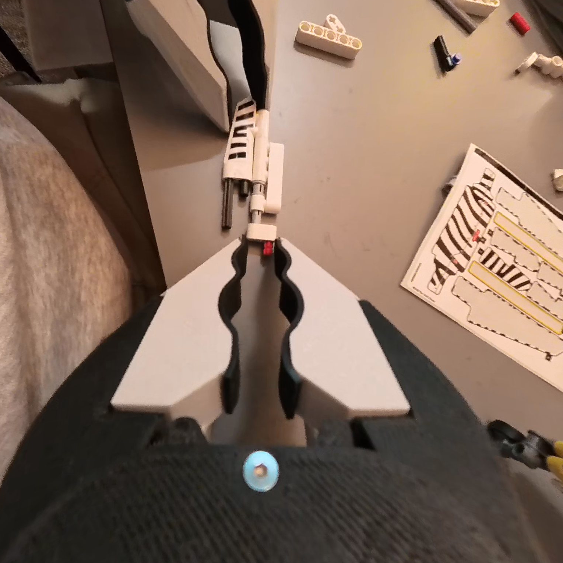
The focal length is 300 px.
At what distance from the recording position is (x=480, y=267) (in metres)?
0.19

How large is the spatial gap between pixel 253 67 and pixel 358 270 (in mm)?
119

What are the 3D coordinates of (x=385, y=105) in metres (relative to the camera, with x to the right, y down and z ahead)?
(0.064, -0.110, 0.184)

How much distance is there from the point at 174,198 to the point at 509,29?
26.6 centimetres

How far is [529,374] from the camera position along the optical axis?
192 mm

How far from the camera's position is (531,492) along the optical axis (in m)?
0.18

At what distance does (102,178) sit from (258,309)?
0.16 metres

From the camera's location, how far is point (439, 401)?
6.9 centimetres

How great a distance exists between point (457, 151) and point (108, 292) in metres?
0.23

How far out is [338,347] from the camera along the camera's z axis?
7.9 centimetres

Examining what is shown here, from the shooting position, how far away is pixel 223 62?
161mm

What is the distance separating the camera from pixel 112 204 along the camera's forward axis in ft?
0.68

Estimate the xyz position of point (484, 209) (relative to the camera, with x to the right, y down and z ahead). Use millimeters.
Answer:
(122, -45, 188)

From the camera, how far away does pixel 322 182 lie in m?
0.17

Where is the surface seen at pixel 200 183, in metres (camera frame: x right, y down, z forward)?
(-0.044, -0.052, 0.152)

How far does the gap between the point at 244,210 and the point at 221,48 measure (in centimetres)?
9.7

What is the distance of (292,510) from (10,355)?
0.12m

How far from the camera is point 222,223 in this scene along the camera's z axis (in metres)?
0.15
